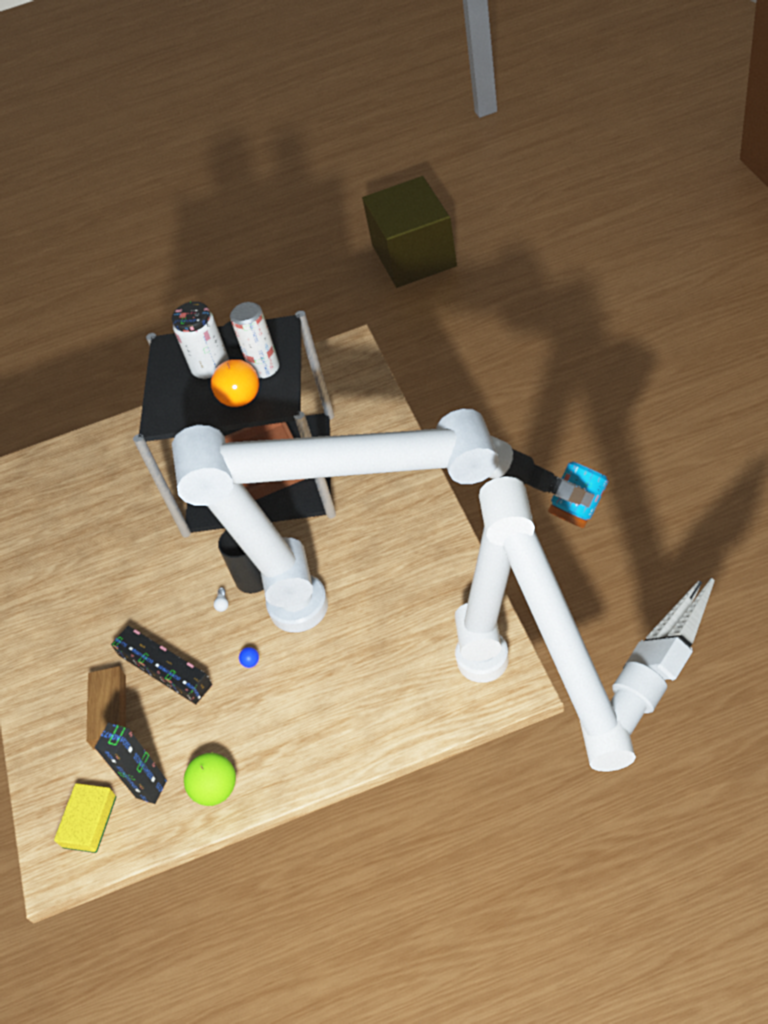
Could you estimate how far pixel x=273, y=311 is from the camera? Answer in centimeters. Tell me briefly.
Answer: About 366 centimeters.
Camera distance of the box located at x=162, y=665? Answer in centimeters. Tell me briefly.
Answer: Approximately 189 centimeters.
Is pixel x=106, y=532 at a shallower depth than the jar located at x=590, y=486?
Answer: Nope
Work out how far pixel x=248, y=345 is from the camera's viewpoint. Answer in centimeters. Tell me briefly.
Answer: Its depth is about 187 centimeters.
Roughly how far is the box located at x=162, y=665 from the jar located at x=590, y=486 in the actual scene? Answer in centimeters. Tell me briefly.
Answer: Close to 78 centimeters.
